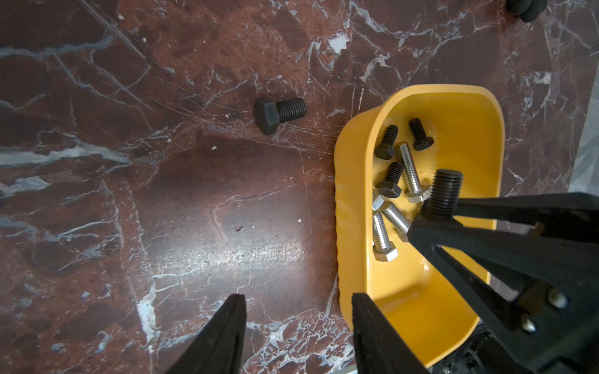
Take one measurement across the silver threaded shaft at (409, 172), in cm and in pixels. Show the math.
True size ≈ 5.6 cm
Edges: (400, 143), (416, 193)
Apparent size = √((416 - 400)² + (193 - 143)²) = 52 px
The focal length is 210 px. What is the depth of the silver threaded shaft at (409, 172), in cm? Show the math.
Distance from the camera = focal length · true size / apparent size = 210 · 5.6 / 52 = 22.6 cm
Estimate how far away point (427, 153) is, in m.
0.25
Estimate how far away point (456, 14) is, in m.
0.24
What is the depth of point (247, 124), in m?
0.17
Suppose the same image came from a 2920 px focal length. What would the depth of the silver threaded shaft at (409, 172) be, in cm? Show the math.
Distance from the camera = focal length · true size / apparent size = 2920 · 5.6 / 52 = 314.5 cm
